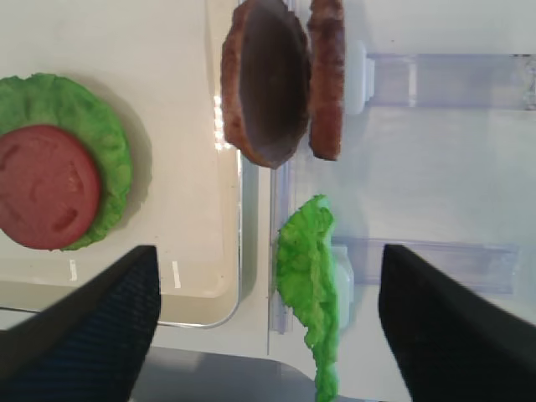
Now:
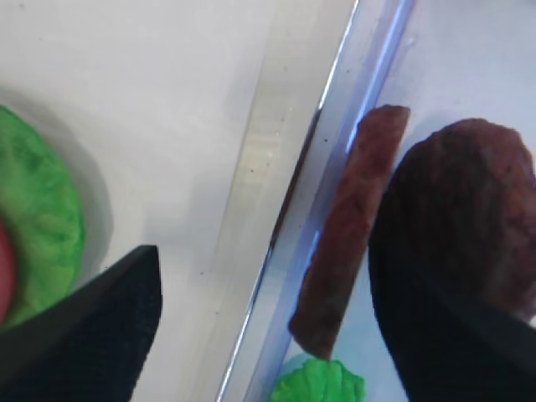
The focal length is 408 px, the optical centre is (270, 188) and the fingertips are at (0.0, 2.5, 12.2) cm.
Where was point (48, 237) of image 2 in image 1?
[109, 149]
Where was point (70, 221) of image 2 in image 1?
[117, 135]
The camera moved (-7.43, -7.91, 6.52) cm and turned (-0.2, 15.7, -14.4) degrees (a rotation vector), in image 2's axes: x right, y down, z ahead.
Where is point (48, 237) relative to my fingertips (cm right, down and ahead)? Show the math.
Same point in image 1: (109, 149)
Lens distortion: small
Without the rotation = (109, 149) rotated by (0.2, -15.7, 14.4) degrees = (-20, 80)
Parallax in y = 80 - 237 = -157 px
Pixels from centre = 80 - 188 = -108 px
Depth = (focal length * move down - pixels from centre * move ahead) / parallax = (408 * (-7.91) - (-108) * 6.52) / (-157) = (-3227.28 - (-704.16)) / (-157) = -2523.12 / (-157) = 16.1 cm
Right of the camera: about -8.6 cm
Down from the camera: about 1.9 cm
From the fingertips = (right, down, depth) - fingertips = (-8.6, 1.9, 16.1) - (0.0, 2.5, 12.2) = (-8.6, -0.6, 3.9) cm
Between the fingers? no
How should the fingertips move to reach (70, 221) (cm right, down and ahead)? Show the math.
Same point in image 1: (117, 135)
Lens distortion: small
Without the rotation = (117, 135) rotated by (0.2, -15.7, 14.4) degrees = (-5, 68)
Parallax in y = 68 - 221 = -153 px
Pixels from centre = 68 - 188 = -120 px
Depth = (focal length * move down - pixels from centre * move ahead) / parallax = (408 * (-7.91) - (-120) * 6.52) / (-153) = (-3227.28 - (-782.4)) / (-153) = -2444.88 / (-153) = 16.0 cm
Right of the camera = (x - centre x) * depth / focal length = (70 - 270) * 16.0 / 408 = -7.8 cm
Down from the camera = (y - centre y) * depth / focal length = (221 - 188) * 16.0 / 408 = 1.3 cm
From the fingertips = (right, down, depth) - fingertips = (-7.8, 1.3, 16.0) - (0.0, 2.5, 12.2) = (-7.8, -1.2, 3.8) cm
Between the fingers? no
